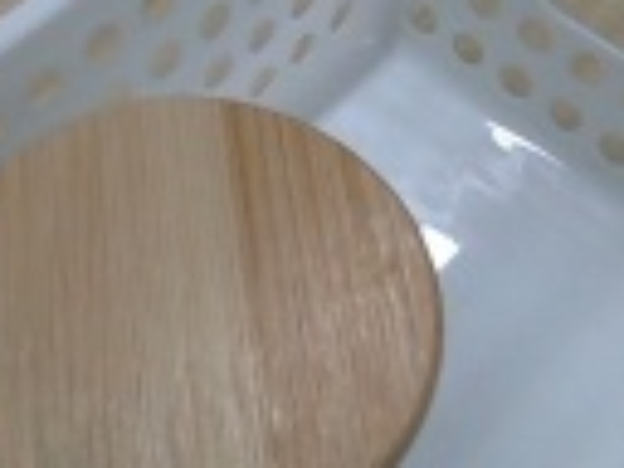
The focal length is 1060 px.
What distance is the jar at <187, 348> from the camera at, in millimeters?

About 131 millimeters from the camera.

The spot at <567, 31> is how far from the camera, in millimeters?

Estimated at 230 millimeters.

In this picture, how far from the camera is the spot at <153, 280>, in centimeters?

The spot at <153, 280> sits about 13.6 centimeters away.

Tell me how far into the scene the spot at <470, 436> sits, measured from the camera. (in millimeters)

That's 220 millimeters.

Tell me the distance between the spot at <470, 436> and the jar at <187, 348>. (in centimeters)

Straight line: 10.5 centimeters.

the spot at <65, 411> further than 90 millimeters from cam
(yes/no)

yes

